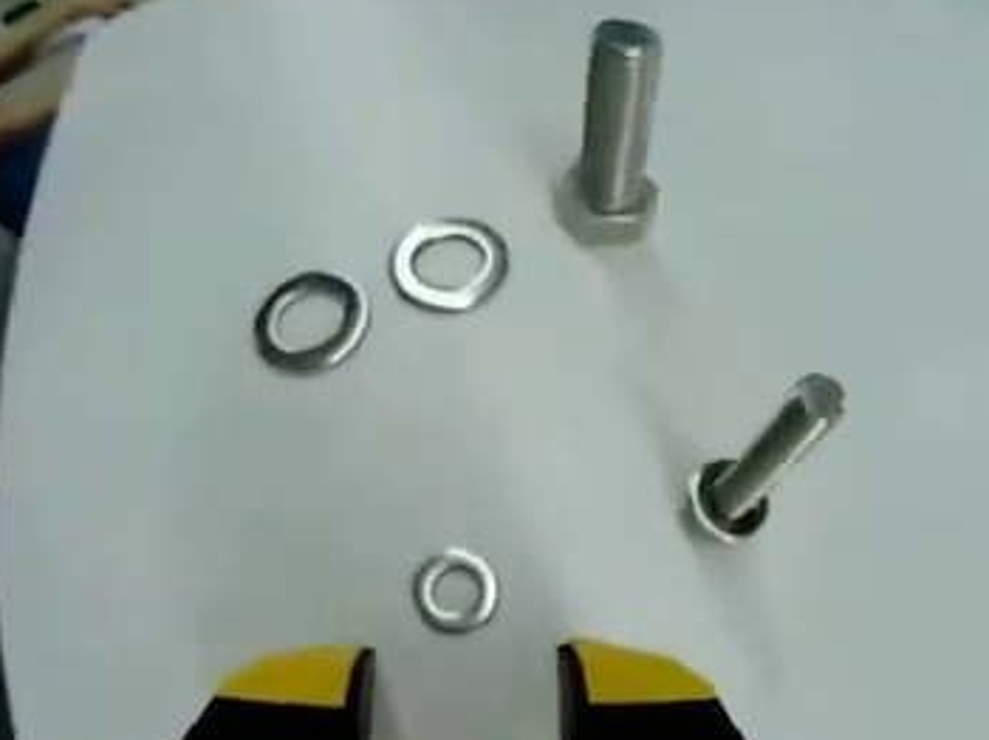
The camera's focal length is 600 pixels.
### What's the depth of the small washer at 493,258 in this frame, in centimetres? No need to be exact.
18 centimetres

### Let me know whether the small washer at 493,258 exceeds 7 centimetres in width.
no

